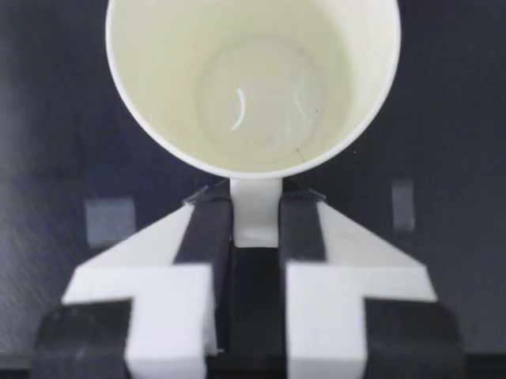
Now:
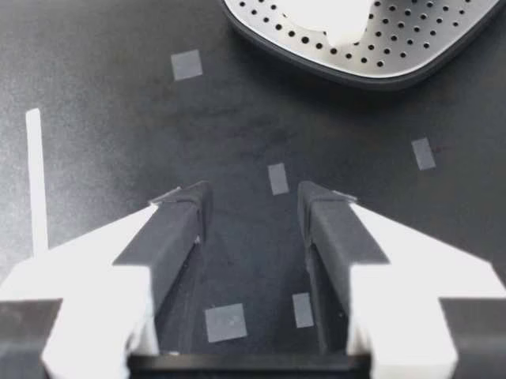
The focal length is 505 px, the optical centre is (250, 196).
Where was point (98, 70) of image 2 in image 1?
out of view
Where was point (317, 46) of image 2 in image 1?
out of view
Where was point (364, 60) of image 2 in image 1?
out of view
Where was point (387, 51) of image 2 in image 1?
out of view
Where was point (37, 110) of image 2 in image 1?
out of view
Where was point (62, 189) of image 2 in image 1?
out of view
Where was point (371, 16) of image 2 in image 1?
out of view
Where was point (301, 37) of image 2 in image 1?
out of view
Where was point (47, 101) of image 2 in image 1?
out of view
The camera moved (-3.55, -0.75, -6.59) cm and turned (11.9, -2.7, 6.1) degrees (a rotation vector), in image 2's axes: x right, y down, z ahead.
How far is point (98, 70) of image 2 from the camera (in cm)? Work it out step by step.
In image 1: out of view, so can't triangulate
Estimated depth ≈ 34.2 cm
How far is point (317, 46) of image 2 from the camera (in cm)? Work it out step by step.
In image 1: out of view, so can't triangulate
Estimated depth ≈ 28.9 cm
